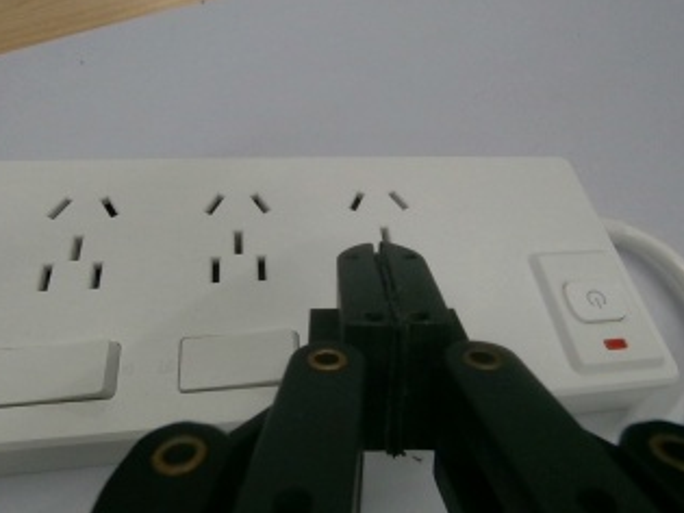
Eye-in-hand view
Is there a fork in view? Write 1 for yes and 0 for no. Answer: 0
Find the depth of the power button. Answer: 0.139 m.
Looking at this photo, what's the depth of the strip at pixel (137, 244)? Answer: 0.130 m.
